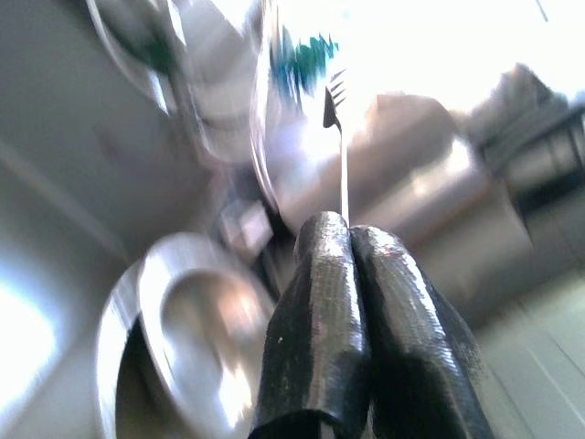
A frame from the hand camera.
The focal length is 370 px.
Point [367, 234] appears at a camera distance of 3 in.
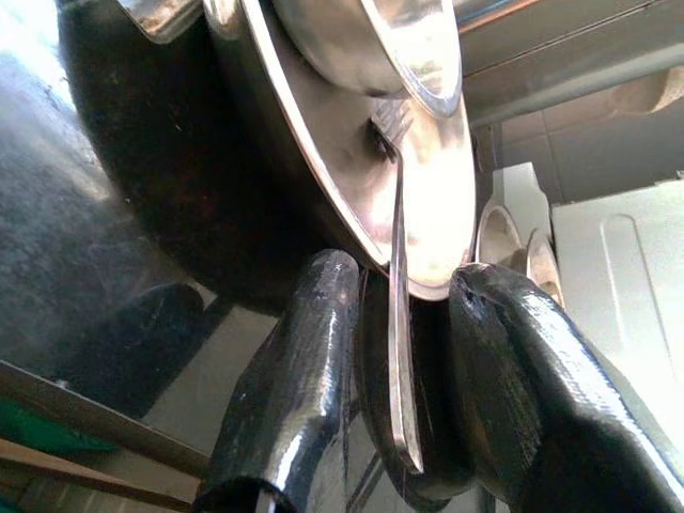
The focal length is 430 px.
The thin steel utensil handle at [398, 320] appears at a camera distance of 5 in.
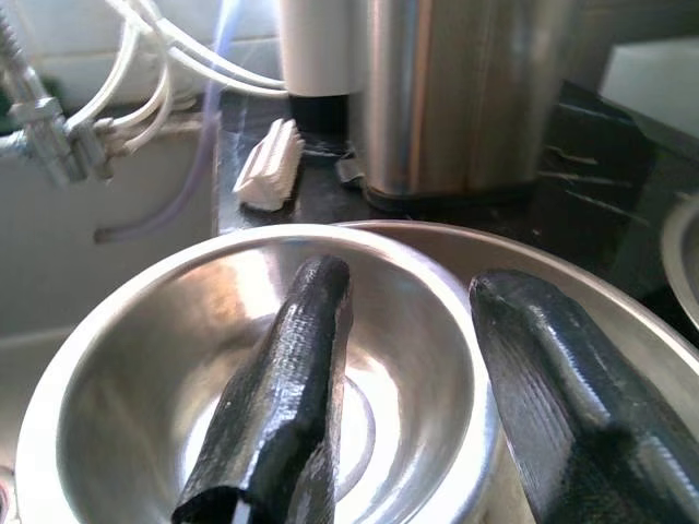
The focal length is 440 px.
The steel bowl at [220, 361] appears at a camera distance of 6 in.
